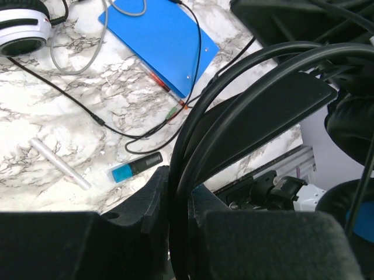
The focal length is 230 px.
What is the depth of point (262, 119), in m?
0.106
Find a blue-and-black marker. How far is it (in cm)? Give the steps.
Pixel: (135, 168)
Edges: (113, 177), (161, 154)
Span in pixels = sqrt((161 - 113)^2 + (177 - 154)^2) = 53 px
True span ≈ 10.6 cm
Depth = focal length * true span / span in pixels = 230 * 10.6 / 53 = 46.0 cm
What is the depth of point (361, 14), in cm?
19.4
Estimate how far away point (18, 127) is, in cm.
36.2
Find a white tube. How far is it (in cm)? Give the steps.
Pixel: (60, 164)
Edges: (31, 139), (88, 188)
Span in pixels = sqrt((88 - 31)^2 + (188 - 139)^2) = 75 px
True span ≈ 12.3 cm
Depth = focal length * true span / span in pixels = 230 * 12.3 / 75 = 37.7 cm
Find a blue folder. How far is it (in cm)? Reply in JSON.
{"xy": [158, 41], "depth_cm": 48.1}
